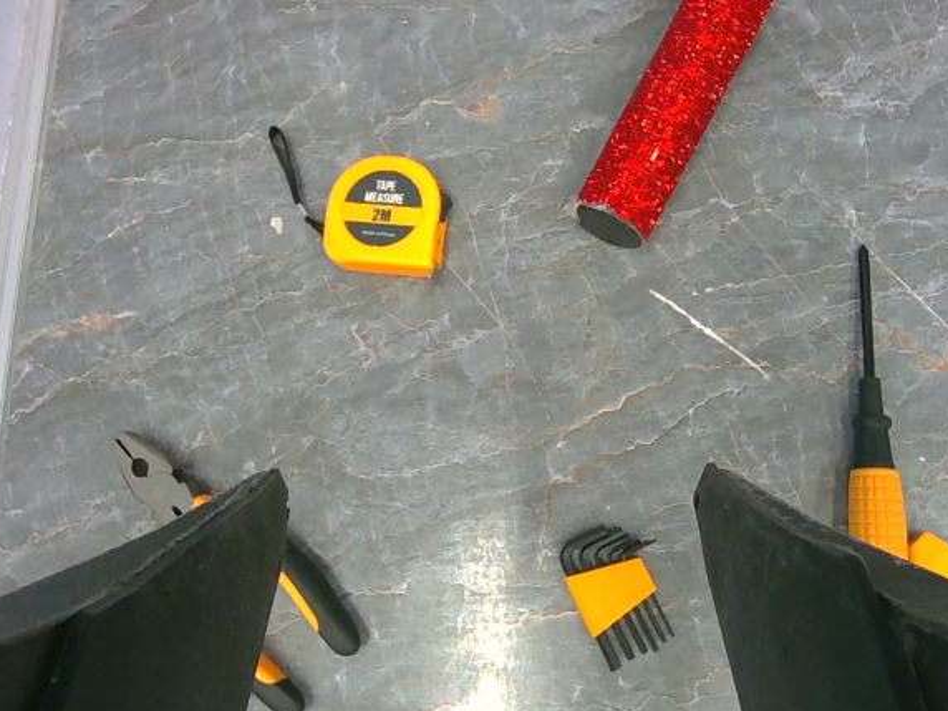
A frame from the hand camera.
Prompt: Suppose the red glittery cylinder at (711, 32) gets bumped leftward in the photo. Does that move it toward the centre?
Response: yes

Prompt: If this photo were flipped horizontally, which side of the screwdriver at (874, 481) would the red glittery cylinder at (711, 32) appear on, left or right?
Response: right

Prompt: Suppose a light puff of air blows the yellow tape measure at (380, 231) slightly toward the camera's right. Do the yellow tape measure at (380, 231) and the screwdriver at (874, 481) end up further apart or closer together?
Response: closer together

